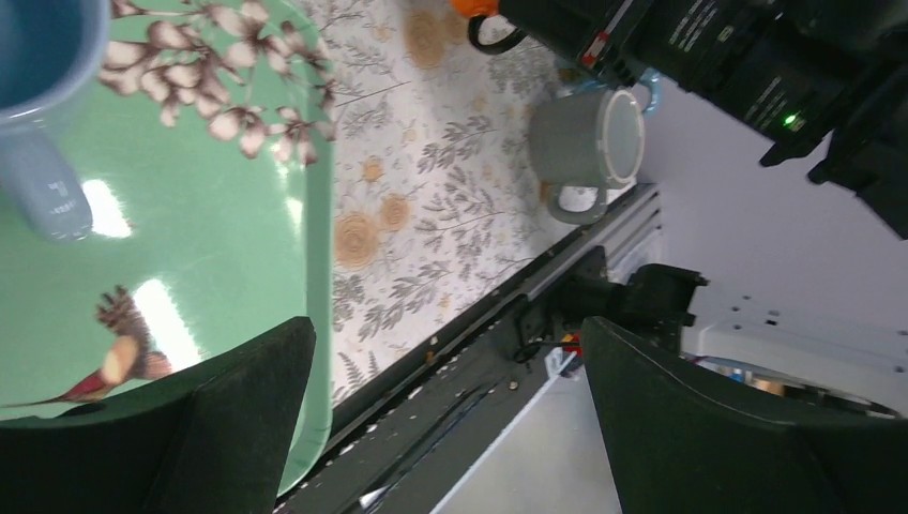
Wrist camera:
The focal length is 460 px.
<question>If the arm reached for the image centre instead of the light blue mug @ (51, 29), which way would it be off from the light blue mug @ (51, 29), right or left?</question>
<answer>right</answer>
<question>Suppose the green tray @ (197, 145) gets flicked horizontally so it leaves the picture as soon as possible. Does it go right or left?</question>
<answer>left</answer>
